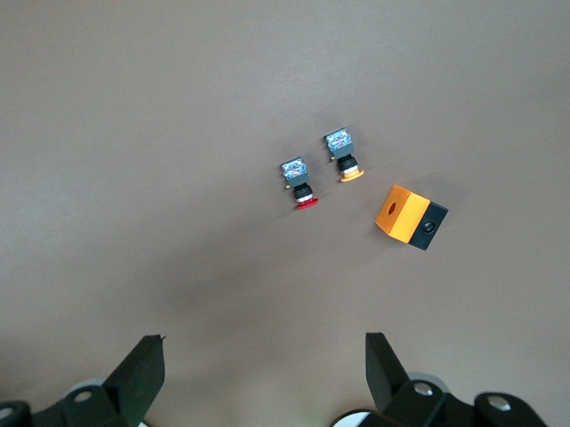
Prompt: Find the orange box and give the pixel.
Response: (408, 216)

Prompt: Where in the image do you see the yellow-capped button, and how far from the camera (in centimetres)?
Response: (345, 154), 52.3 centimeters

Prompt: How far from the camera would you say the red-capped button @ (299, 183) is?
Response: approx. 53.0 centimeters

